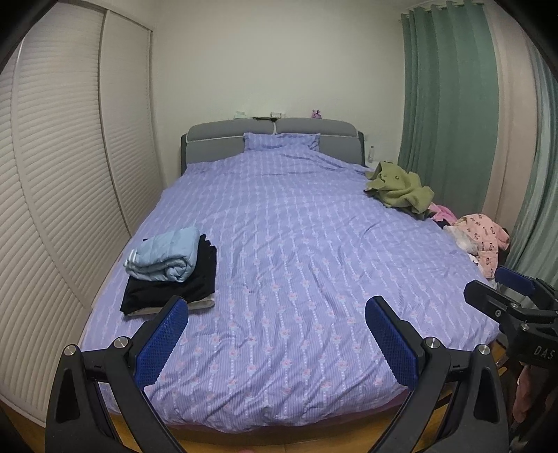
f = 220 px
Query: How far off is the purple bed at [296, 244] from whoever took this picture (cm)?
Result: 84.7 cm
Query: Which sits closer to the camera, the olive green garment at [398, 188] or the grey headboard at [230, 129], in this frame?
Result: the olive green garment
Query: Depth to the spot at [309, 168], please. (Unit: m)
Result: 1.624 m
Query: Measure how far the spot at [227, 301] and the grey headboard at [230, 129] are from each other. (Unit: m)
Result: 1.809 m
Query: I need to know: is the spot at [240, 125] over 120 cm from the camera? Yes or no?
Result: yes
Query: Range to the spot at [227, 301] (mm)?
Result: 623 mm
